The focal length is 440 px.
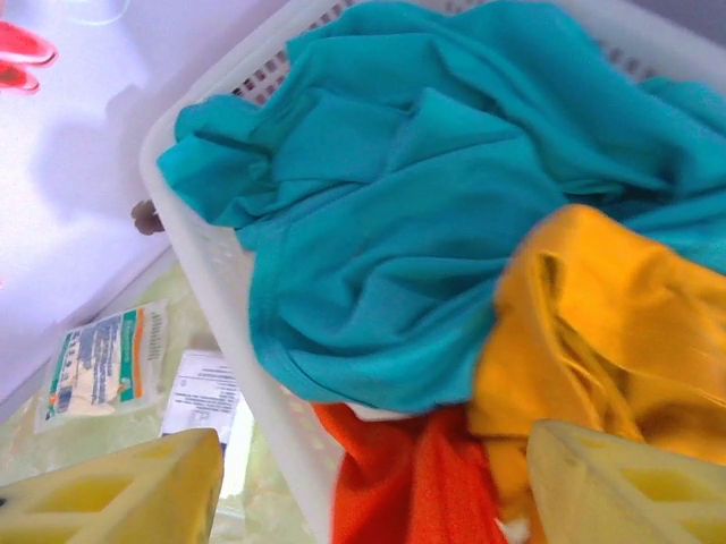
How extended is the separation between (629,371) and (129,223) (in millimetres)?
399

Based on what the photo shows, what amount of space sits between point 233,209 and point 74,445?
0.26 meters

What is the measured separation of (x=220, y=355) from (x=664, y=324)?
0.28 meters

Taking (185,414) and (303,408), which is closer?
(303,408)

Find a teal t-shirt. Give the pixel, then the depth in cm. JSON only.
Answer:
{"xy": [431, 204], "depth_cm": 20.9}

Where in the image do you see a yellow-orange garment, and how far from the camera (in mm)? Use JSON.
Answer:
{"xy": [589, 329], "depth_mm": 143}

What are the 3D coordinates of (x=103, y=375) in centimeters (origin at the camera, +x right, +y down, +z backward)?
(-22.5, 8.9, -37.6)

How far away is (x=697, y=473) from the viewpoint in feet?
0.22

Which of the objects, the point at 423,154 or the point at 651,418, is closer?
the point at 651,418

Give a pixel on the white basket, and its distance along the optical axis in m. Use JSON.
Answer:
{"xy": [227, 306], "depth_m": 0.238}

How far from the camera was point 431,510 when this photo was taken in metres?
0.14

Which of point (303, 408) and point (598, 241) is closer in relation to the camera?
point (598, 241)

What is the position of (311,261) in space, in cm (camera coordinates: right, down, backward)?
(-2.8, -0.6, -22.3)

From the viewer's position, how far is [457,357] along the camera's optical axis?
17.2 centimetres

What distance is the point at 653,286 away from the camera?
15.2 centimetres

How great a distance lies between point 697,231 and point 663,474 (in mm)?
124

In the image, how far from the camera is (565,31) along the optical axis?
0.21 meters

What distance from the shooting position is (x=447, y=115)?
0.689ft

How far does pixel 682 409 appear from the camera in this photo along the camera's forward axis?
0.15 meters

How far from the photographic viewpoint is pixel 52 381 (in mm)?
383
